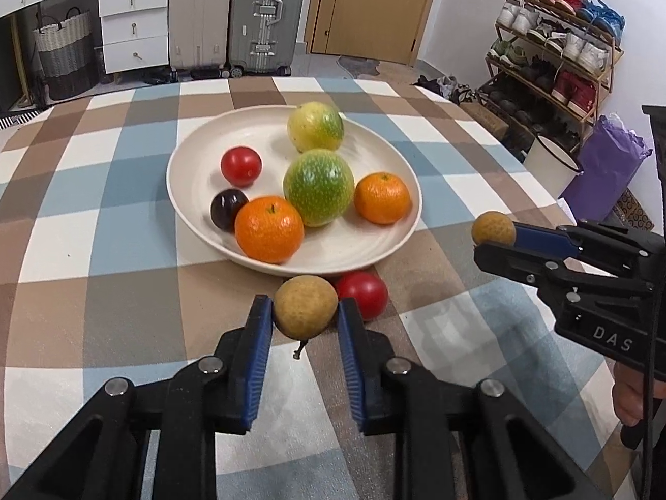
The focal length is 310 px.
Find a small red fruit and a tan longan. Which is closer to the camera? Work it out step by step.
Small red fruit: pixel (241, 166), depth ≈ 23.1 cm
Tan longan: pixel (306, 306), depth ≈ 11.8 cm
Comparison: 11.8 < 23.1
Closer: tan longan
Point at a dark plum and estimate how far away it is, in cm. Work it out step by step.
Pixel: (228, 209)
Edge pixels: (216, 226), (237, 188)
Apparent size = √((237 − 216)² + (226 − 188)²) = 43 px
True size ≈ 3.0 cm
Distance from the camera = focal length × true size ÷ apparent size = 310 × 3.0 ÷ 43 = 21.6 cm
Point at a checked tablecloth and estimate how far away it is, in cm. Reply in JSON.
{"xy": [59, 263], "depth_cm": 17.7}
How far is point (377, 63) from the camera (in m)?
2.375
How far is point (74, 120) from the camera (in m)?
0.303
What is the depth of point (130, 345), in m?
0.153
